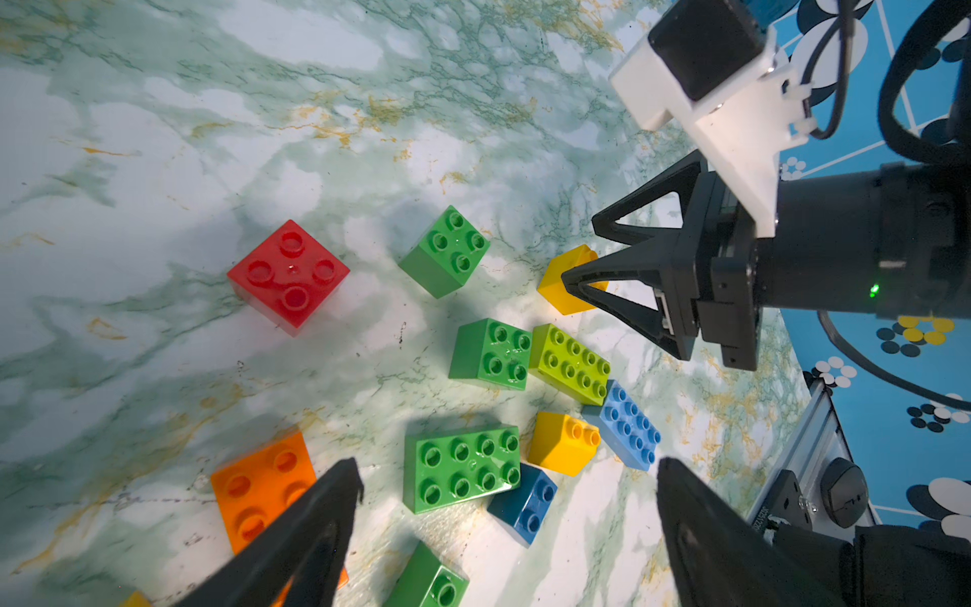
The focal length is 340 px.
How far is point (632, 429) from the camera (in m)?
0.259
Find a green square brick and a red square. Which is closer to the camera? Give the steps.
Green square brick: pixel (443, 260), depth ≈ 18.1 cm
Red square: pixel (284, 279), depth ≈ 14.0 cm
Comparison: 14.0 < 18.1
Closer: red square
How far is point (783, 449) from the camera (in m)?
0.420
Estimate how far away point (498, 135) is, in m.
0.271
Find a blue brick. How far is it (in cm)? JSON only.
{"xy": [521, 507], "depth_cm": 18.8}
